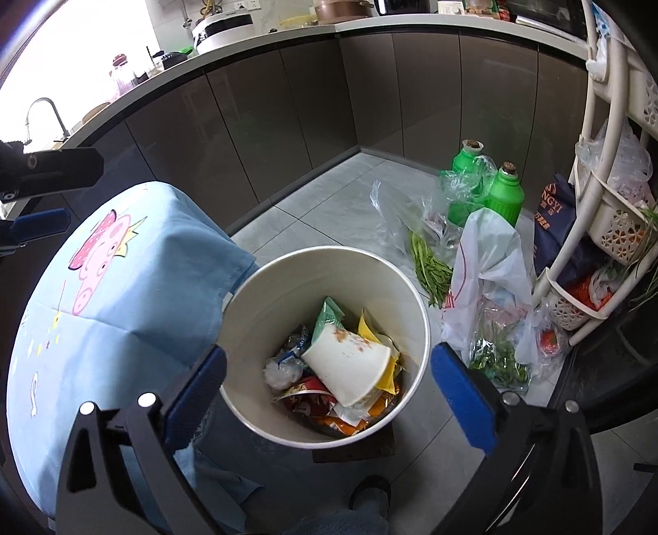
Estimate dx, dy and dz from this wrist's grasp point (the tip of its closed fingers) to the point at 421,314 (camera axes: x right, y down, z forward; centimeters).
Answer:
(7.5, -0.3, 6.9)

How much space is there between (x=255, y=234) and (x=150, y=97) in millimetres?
753

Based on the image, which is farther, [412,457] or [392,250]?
[392,250]

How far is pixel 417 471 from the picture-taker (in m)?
0.46

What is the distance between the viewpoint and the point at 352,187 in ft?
3.84

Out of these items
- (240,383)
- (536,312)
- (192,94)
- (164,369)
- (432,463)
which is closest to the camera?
(164,369)

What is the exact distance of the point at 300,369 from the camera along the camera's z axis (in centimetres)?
29.5

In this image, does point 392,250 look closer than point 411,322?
No

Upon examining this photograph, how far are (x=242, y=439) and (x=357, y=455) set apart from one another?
0.44 metres

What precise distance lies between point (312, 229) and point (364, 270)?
0.80m

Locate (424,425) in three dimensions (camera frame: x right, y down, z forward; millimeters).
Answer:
(240, 385, 529)

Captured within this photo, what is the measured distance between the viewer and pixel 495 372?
0.51 metres

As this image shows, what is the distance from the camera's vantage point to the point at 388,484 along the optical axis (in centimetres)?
43.0

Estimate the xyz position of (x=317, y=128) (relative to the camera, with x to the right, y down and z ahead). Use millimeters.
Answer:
(-64, -730, 1115)

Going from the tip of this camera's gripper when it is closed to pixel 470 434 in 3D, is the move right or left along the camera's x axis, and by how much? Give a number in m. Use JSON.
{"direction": "right", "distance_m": 0.048}

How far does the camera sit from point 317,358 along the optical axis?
10.39 inches

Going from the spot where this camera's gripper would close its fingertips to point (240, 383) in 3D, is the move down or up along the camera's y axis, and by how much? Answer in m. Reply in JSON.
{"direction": "down", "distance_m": 0.075}

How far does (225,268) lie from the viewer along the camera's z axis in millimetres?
243

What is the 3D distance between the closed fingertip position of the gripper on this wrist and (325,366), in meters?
0.15

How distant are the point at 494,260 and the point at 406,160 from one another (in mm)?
837

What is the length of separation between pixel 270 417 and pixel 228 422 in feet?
1.83

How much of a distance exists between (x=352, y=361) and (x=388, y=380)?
54mm

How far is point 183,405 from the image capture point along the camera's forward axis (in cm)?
6.5

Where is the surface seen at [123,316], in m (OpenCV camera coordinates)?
(-0.149, 0.030, 0.135)

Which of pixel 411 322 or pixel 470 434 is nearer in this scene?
pixel 470 434

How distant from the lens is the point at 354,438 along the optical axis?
14.8cm

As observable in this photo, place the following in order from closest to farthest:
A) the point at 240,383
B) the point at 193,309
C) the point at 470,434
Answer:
the point at 470,434 → the point at 193,309 → the point at 240,383
